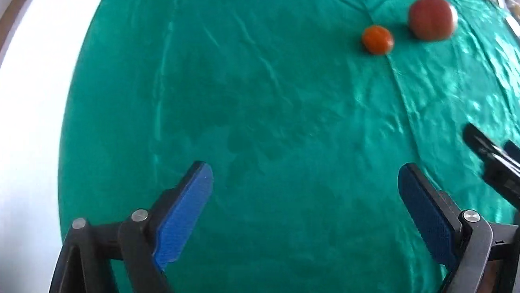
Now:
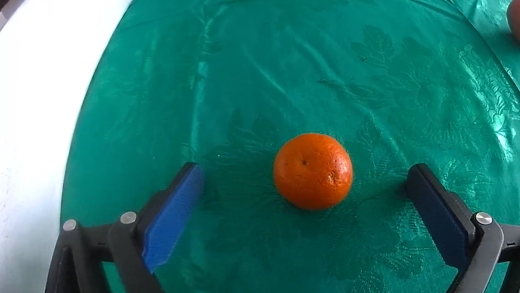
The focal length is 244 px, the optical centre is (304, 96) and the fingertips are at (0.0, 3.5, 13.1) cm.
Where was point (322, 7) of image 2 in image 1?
out of view
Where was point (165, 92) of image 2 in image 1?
[142, 54]
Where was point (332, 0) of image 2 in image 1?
out of view
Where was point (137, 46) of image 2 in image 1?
[122, 6]
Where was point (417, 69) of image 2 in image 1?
[307, 41]
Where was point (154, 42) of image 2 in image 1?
[137, 3]
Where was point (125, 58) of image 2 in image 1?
[112, 17]
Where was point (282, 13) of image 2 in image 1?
out of view
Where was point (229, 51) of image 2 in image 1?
[189, 16]
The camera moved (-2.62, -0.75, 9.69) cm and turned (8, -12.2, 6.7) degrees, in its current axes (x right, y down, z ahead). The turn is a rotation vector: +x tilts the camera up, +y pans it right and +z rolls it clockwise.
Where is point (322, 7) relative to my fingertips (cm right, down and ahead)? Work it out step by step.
Same point in image 1: out of view, so can't triangulate
Depth by eye ≈ 19.4 cm
Right of the camera ≈ 1.5 cm
Down from the camera ≈ -7.4 cm
From the fingertips = (right, down, depth) - fingertips = (1.5, -7.4, 19.4) - (0.0, 3.5, 13.1) = (1.5, -10.9, 6.3) cm
Between the fingers? no
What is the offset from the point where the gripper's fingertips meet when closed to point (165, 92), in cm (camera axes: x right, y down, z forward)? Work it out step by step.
Same point in image 1: (142, 54)
Lens distortion: too large to triangulate
Depth by eye ≈ 14.4 cm
Right of the camera ≈ -9.2 cm
Down from the camera ≈ -0.2 cm
From the fingertips = (right, down, depth) - fingertips = (-9.2, -0.2, 14.4) - (0.0, 3.5, 13.1) = (-9.2, -3.7, 1.3) cm
Between the fingers? no
